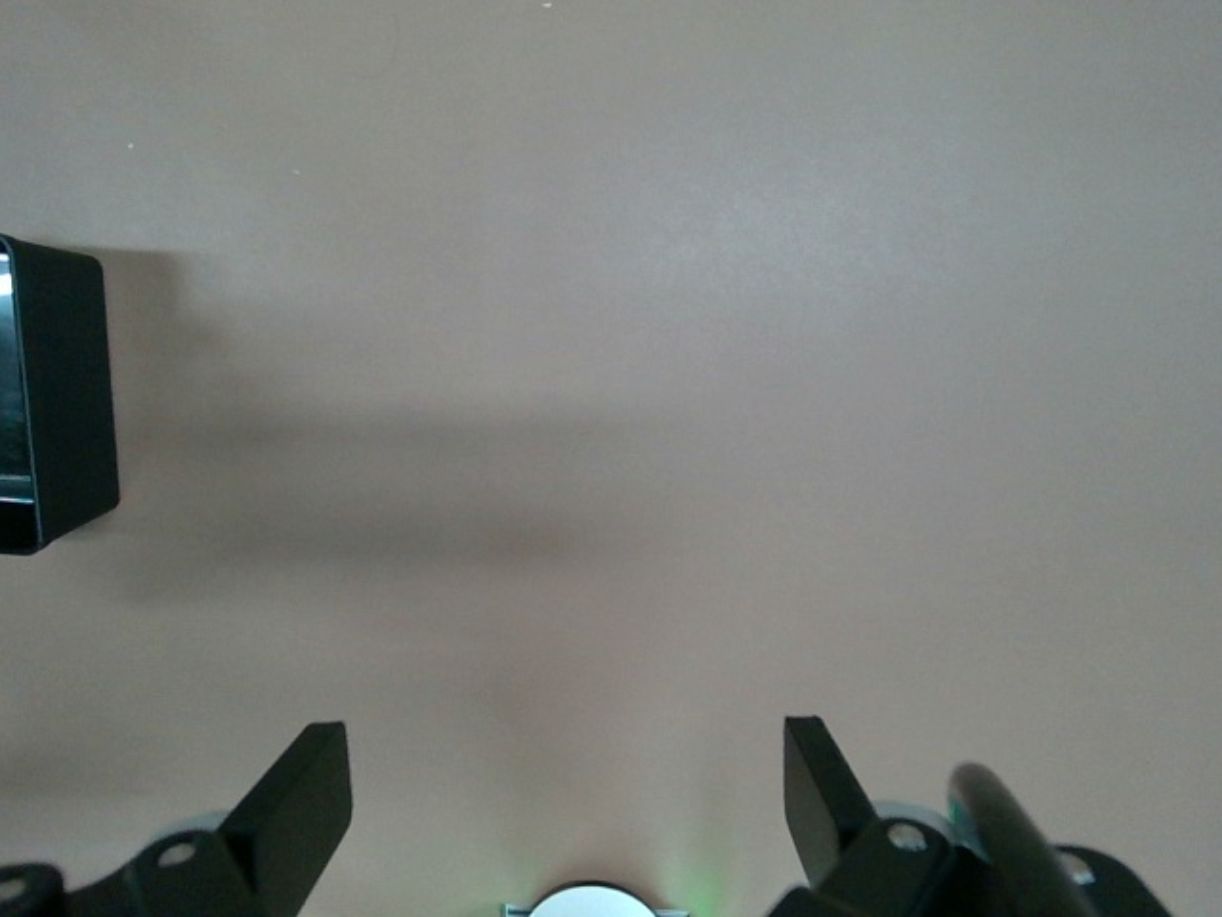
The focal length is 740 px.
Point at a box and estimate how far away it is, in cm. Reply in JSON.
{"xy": [52, 392], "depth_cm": 55.4}
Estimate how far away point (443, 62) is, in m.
0.579
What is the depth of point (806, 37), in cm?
56.4
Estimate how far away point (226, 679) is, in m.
0.692
